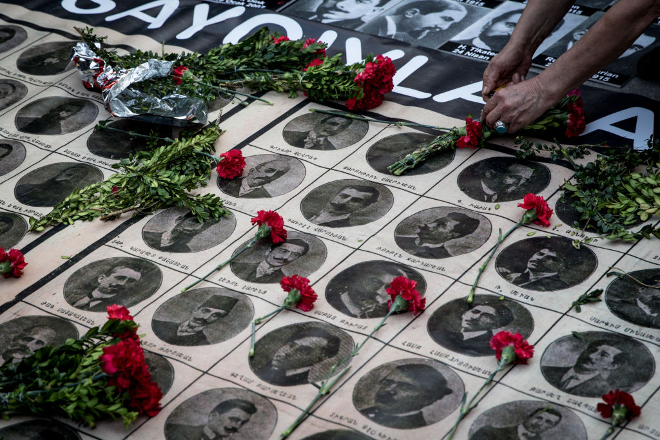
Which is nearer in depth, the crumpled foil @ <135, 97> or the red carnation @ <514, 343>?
The red carnation.
